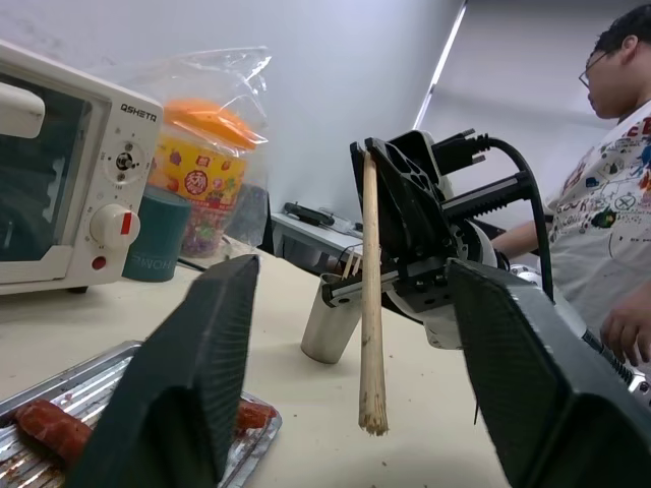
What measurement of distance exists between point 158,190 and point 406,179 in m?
0.381

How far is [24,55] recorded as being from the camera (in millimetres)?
252

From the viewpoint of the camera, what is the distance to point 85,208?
1.061ft

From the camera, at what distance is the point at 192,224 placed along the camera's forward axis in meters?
0.571

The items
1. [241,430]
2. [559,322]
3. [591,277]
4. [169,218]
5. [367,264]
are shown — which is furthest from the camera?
[591,277]

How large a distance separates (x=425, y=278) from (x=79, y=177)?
0.891 ft

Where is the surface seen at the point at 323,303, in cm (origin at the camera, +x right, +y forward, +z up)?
(0.2, 42.6, -5.8)

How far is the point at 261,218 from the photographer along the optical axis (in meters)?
0.685

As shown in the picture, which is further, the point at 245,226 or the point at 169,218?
the point at 245,226

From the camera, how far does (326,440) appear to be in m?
0.308

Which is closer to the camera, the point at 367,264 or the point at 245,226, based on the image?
the point at 367,264

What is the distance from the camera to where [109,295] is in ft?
1.316

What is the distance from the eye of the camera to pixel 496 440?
0.078 meters

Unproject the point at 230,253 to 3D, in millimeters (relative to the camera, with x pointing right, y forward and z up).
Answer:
(-145, 641, -8)

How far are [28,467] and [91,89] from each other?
0.804 ft

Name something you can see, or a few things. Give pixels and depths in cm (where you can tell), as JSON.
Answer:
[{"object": "person", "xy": [611, 203], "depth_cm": 96.4}, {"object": "skewer", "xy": [372, 306]}]

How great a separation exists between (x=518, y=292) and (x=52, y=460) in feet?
0.795

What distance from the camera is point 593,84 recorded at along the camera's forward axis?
3.438 ft
